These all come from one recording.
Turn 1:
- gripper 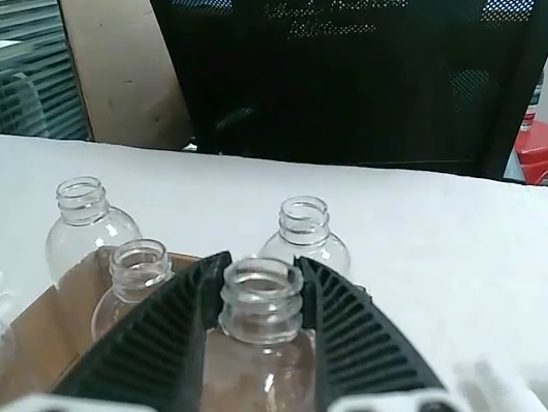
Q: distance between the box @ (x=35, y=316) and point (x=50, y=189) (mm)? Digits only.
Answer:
275
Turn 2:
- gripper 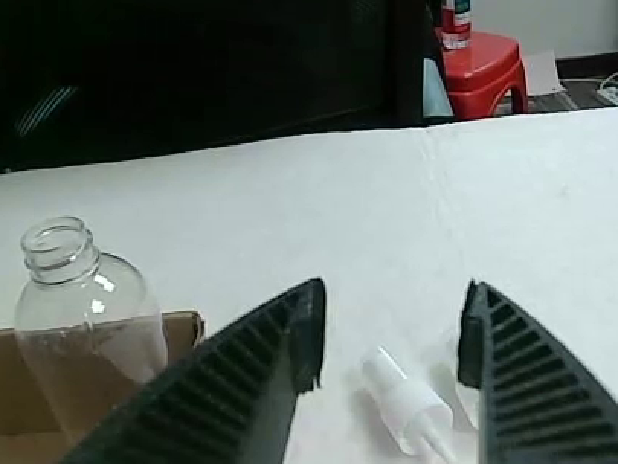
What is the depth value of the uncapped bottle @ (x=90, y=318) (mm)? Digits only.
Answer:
209
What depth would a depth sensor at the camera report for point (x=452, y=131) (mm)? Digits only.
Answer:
452
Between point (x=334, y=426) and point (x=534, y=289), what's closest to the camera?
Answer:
point (x=334, y=426)
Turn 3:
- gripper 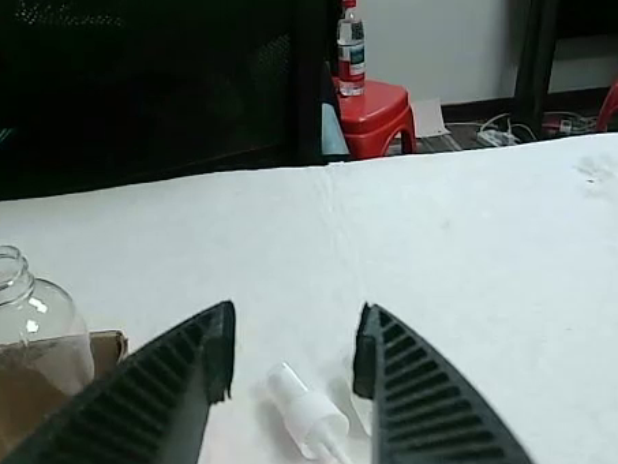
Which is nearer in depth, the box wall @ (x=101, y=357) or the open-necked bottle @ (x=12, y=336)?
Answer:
open-necked bottle
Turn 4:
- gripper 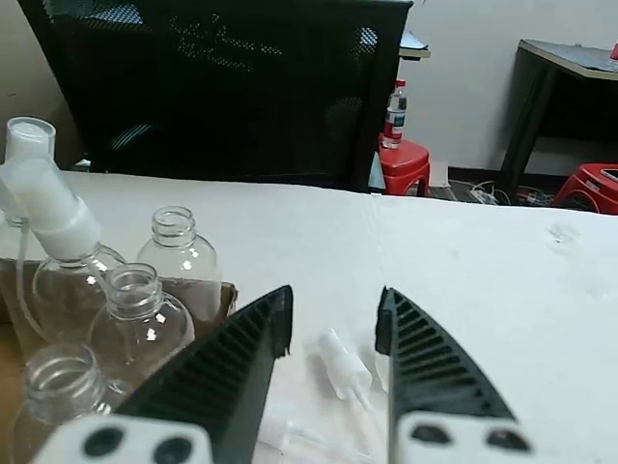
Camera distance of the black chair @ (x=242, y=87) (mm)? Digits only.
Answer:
539
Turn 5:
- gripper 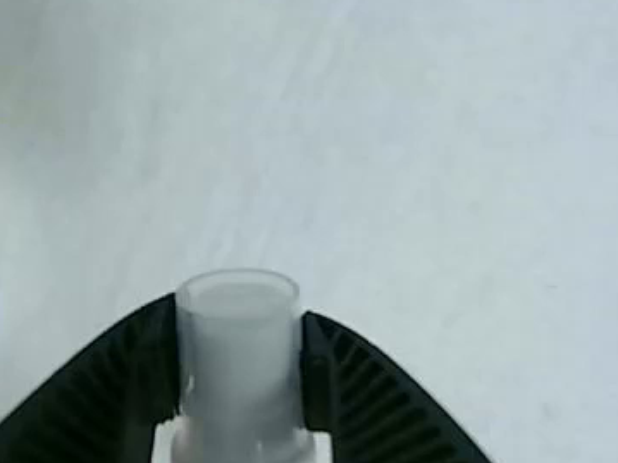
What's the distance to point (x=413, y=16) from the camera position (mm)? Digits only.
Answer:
223
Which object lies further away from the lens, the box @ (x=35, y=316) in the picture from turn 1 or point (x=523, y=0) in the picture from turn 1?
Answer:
point (x=523, y=0) in the picture from turn 1
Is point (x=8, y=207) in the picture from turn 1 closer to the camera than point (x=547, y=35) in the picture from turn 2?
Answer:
yes
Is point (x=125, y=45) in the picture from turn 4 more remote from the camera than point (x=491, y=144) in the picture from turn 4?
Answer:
no
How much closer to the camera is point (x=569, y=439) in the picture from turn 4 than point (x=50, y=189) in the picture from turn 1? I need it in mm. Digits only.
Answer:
222
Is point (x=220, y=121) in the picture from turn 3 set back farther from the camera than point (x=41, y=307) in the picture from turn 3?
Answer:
yes
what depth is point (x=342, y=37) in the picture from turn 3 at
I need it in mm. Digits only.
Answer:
1349
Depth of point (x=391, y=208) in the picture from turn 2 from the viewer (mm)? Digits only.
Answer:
391
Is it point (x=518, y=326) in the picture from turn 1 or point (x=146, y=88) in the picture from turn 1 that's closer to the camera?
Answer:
point (x=518, y=326) in the picture from turn 1
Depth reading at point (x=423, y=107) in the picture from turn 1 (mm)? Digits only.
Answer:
551
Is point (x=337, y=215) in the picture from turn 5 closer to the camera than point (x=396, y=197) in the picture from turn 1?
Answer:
yes
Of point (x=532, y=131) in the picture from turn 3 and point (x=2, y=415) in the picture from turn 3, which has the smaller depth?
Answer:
point (x=2, y=415) in the picture from turn 3
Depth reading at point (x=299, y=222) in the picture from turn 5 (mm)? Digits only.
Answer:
219
